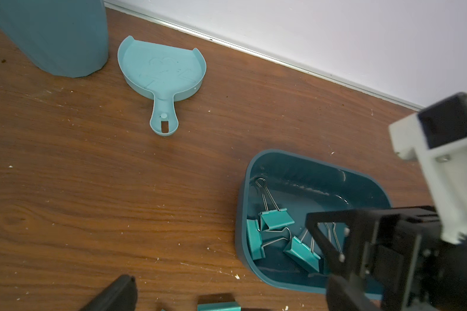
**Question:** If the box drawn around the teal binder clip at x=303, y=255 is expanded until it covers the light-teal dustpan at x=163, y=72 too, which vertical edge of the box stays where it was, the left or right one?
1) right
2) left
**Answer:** 1

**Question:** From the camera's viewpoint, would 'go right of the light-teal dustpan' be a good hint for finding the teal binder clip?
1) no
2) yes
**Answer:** 2

